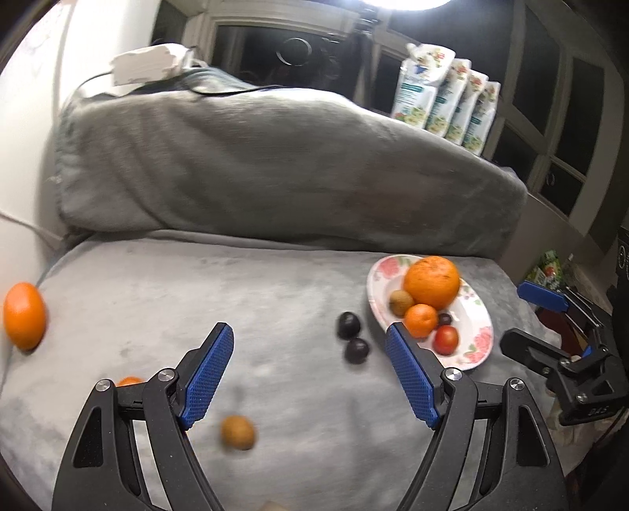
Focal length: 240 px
point (x=368, y=347) observed depth	21.0cm
the brown fruit seen at (x=237, y=432) observed depth	12.9cm
point (x=318, y=130) observed depth	23.8cm
the grey blanket seen at (x=274, y=298) observed depth	25.5cm
